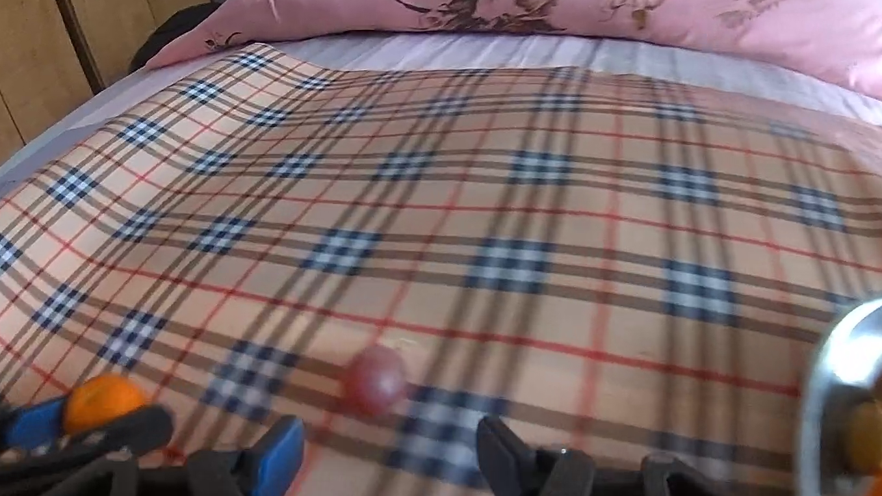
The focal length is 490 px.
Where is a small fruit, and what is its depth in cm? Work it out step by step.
Position in the image: (374, 381)
Edges: (349, 407), (401, 356)
Size in the image = sqrt((401 - 349)**2 + (407 - 356)**2) = 73 px
Physical size ~ 3.2 cm
Distance from the camera = focal length * physical size / size in the image = 490 * 3.2 / 73 = 21.5 cm
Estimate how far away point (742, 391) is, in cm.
16.5
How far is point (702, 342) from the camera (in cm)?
18.5
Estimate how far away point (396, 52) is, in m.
0.567
